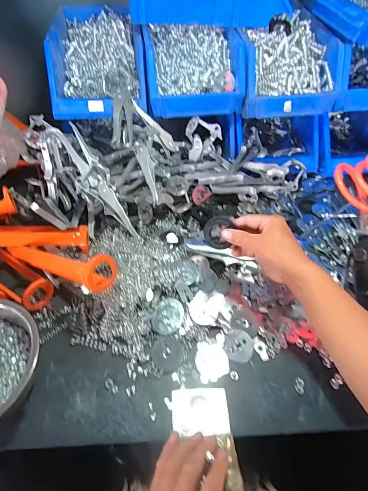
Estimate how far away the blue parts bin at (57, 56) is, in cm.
71.5
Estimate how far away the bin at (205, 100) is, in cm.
67.4
